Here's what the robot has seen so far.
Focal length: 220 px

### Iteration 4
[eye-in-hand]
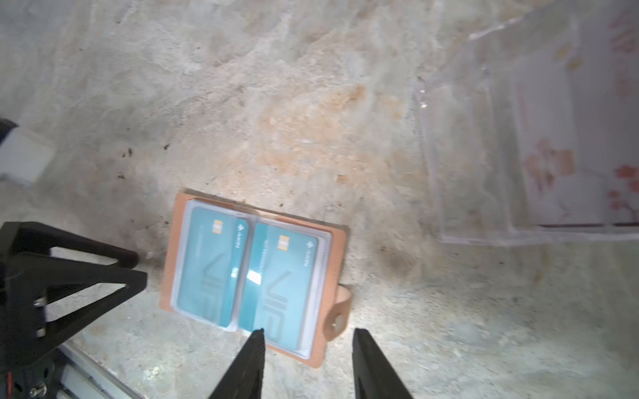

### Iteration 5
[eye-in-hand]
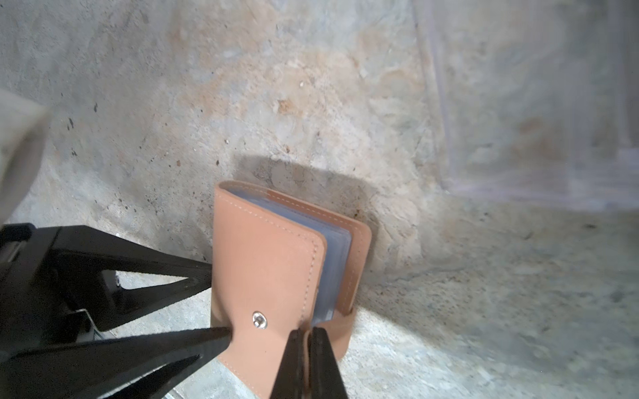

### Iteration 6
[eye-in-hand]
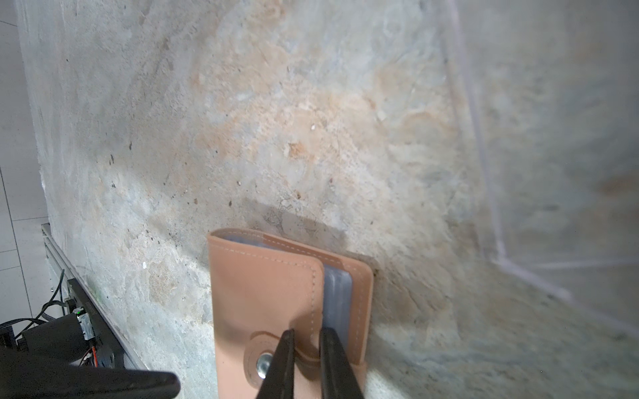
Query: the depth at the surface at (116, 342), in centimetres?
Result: About 29.7 cm.
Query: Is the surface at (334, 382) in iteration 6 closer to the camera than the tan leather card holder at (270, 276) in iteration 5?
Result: Yes.
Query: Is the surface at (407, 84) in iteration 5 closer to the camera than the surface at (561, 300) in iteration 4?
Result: Yes.
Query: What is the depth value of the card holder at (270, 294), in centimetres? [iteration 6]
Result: About 10.0 cm.
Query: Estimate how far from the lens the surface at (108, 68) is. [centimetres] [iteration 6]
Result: About 19.7 cm.
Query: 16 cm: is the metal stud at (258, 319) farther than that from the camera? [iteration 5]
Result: No.
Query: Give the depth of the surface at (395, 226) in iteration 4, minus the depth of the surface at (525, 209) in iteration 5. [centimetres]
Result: 9.1 cm.
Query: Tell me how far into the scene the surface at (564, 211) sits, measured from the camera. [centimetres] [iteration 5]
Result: About 7.5 cm.
